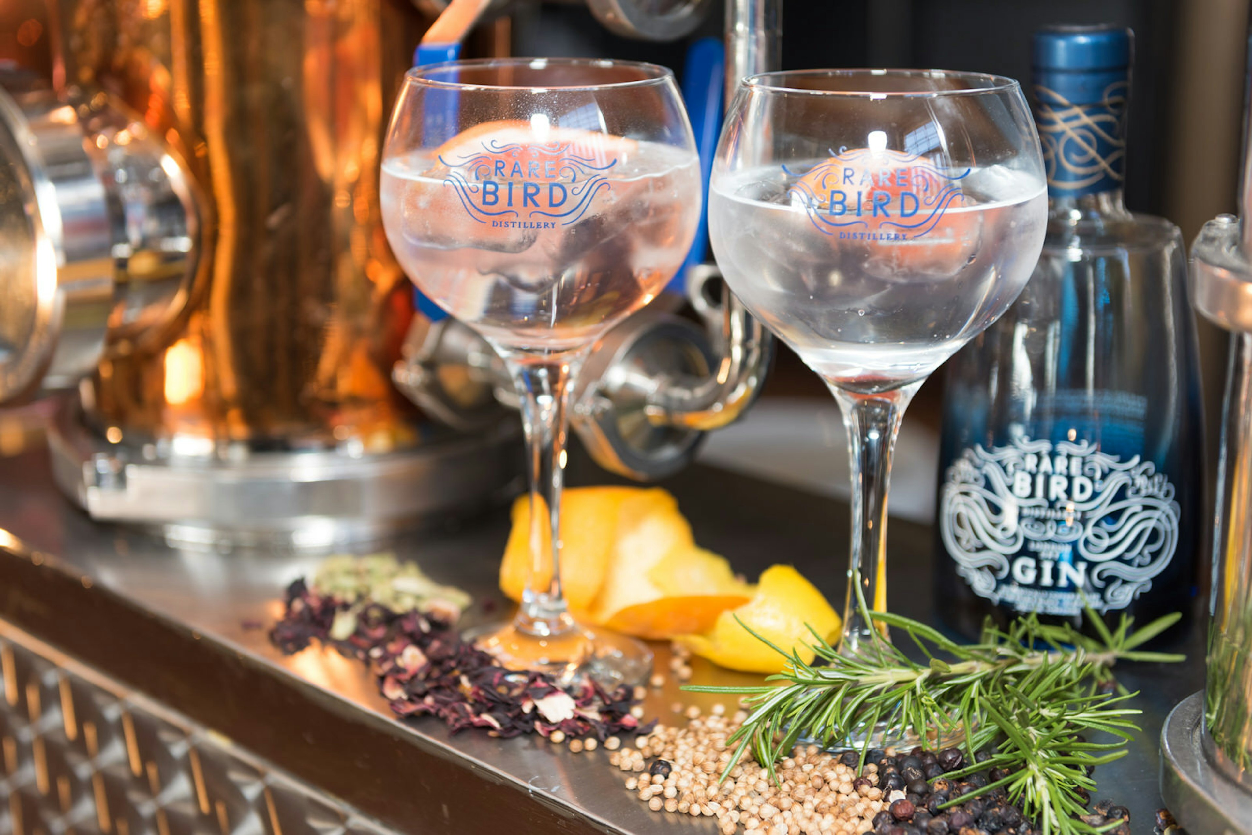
the gin balloon glass at pixel 541,264 long side:
0.202 m
approx. length of the blue gin bottle:
0.206 m
the gin balloon glass at pixel 541,264 breadth:
0.093 m
the blue gin bottle z distance from camera:
0.714 m
the blue gin bottle_width:
0.088 m
